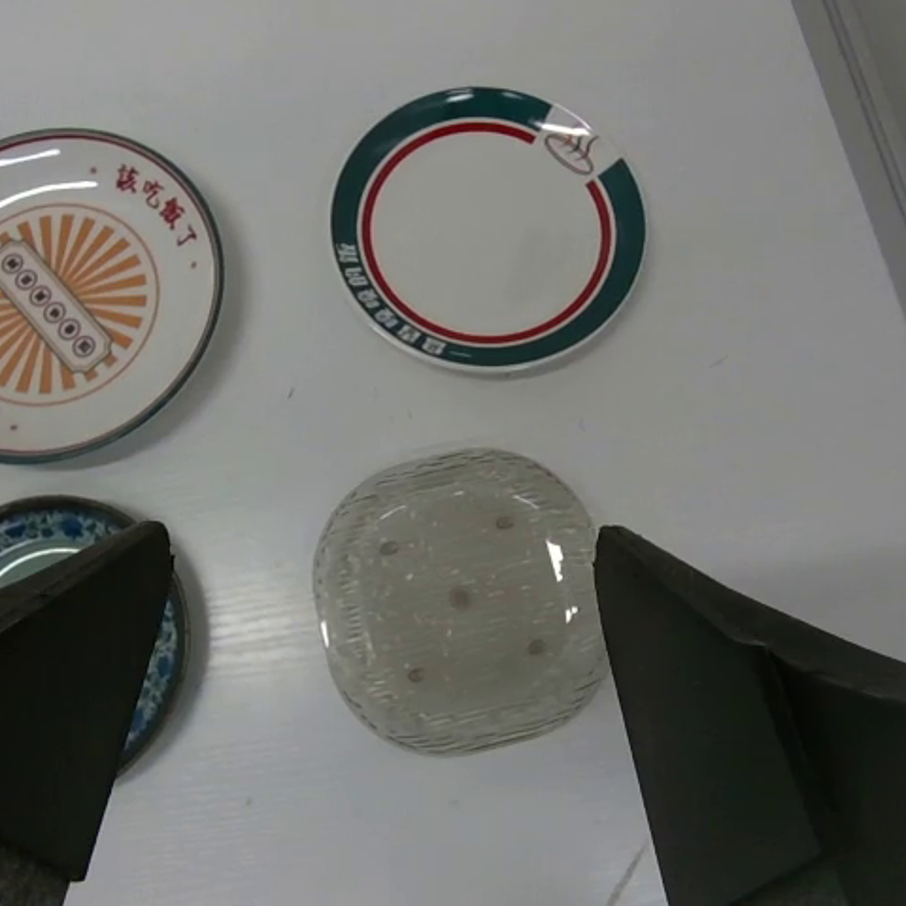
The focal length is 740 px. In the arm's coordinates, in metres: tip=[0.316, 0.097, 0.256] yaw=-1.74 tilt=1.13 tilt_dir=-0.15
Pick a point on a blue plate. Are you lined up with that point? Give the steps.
Blue plate: at (33, 533)
Where the gripper would land if it went straight down: (421, 604)
Gap right in the image: about -0.204 m
Gap up in the image: about 0.035 m
Image right, in the arm's axes = (cos(yaw), sin(yaw)) = (cos(-1.74), sin(-1.74)) = (-0.168, -0.986)
Image up, in the arm's axes = (-sin(yaw), cos(yaw)) = (0.986, -0.168)
Move = gap right * image right + gap up * image up = -0.204 * (-0.168, -0.986) + 0.035 * (0.986, -0.168) = (0.069, 0.195) m
Target = tip + move = (0.316, 0.097) + (0.069, 0.195) = (0.385, 0.292) m
Distance to move = sqrt(0.069^2 + 0.195^2) = 0.207 m
Lined up (within 0.02 m)? 0.207 >= 0.02, so no
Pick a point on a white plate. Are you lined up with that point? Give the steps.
White plate: at (44, 287)
Where the gripper would land if it went straight down: (421, 604)
Gap right in the image: about -0.217 m
Gap up in the image: about 0.178 m
Image right, in the arm's axes = (cos(yaw), sin(yaw)) = (cos(-1.74), sin(-1.74)) = (-0.168, -0.986)
Image up, in the arm's axes = (-sin(yaw), cos(yaw)) = (0.986, -0.168)
Move = gap right * image right + gap up * image up = -0.217 * (-0.168, -0.986) + 0.178 * (0.986, -0.168) = (0.212, 0.184) m
Target = tip + move = (0.316, 0.097) + (0.212, 0.184) = (0.528, 0.281) m
Distance to move = sqrt(0.212^2 + 0.184^2) = 0.281 m
Lined up (within 0.02 m)? 0.281 >= 0.02, so no
